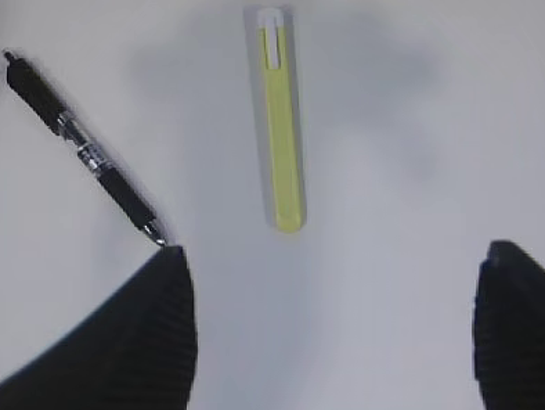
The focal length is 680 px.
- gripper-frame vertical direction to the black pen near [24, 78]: down
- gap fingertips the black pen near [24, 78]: 329 mm
